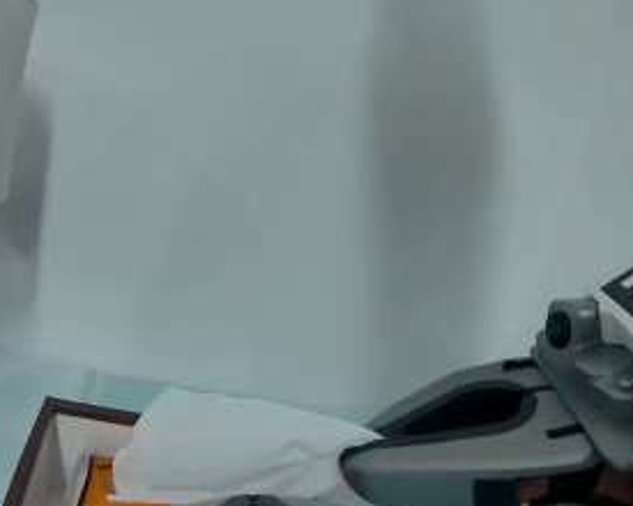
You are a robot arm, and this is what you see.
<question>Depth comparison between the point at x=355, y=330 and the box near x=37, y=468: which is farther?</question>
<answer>The point at x=355, y=330</answer>
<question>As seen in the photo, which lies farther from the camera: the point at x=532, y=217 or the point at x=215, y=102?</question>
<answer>The point at x=532, y=217</answer>
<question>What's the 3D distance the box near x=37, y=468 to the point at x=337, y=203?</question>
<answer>Approximately 43.1 cm</answer>
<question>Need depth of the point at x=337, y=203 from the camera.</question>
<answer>Approximately 47.6 cm</answer>
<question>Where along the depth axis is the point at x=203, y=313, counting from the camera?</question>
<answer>Approximately 43.1 cm</answer>
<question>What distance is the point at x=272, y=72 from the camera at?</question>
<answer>Approximately 40.8 cm</answer>
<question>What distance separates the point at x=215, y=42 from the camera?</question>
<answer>Approximately 37.5 cm</answer>
